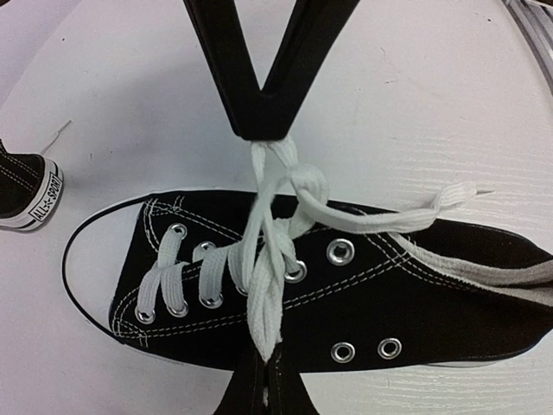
To line the gripper up with the shoe located at (31, 179) in its own frame, it must move 0.029 meters up.
Along the gripper's pointing direction, the shoe located at (31, 179) lies ahead of the fingertips by 0.099 meters.
The lateral correction needed for the shoe located at (31, 179) is to the left.
